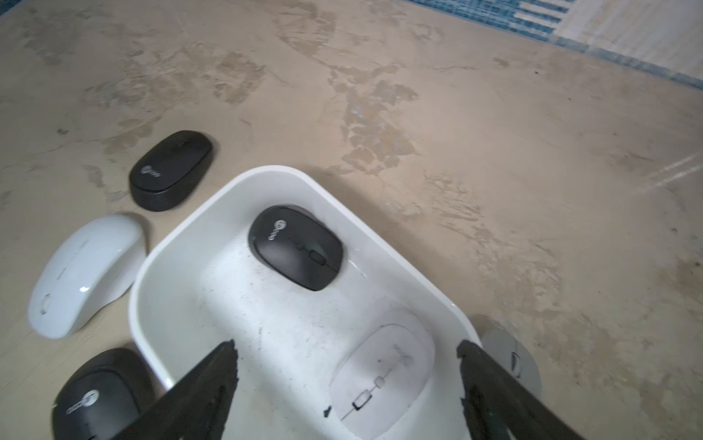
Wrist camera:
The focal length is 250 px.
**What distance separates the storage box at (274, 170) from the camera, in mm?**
226

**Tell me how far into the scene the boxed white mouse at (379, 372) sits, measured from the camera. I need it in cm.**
20.0

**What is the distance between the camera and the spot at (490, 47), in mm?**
393

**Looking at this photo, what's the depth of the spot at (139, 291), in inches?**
7.2

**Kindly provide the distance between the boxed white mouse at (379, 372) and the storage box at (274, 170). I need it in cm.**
18.4

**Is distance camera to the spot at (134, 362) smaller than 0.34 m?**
Yep.

